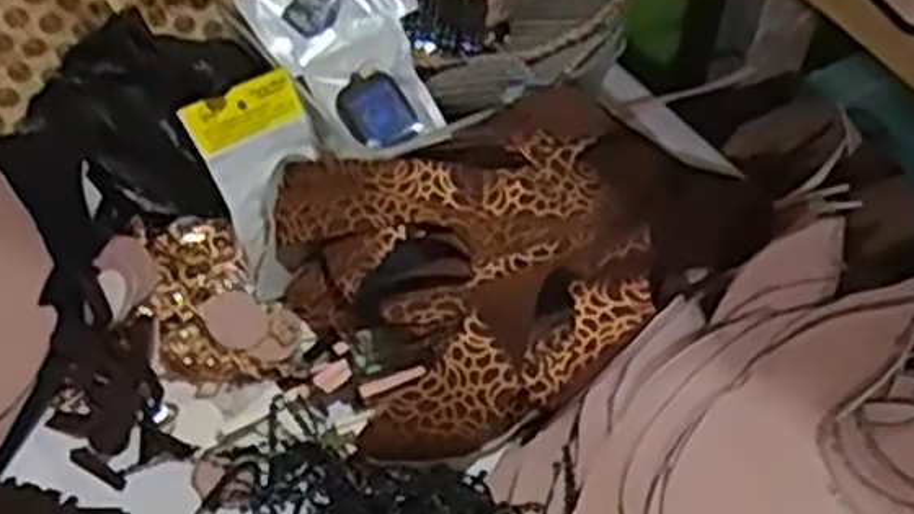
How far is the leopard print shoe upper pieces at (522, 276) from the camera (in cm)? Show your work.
Edge pixels: (359, 438), (771, 224)
Physical size ~ 25.2 cm
Size in the image = sqrt((771 - 359)**2 + (438 - 224)**2) = 464 px
Focal length ~ 1090 px
Depth = focal length * physical size / size in the image = 1090 * 25.2 / 464 = 59.2 cm
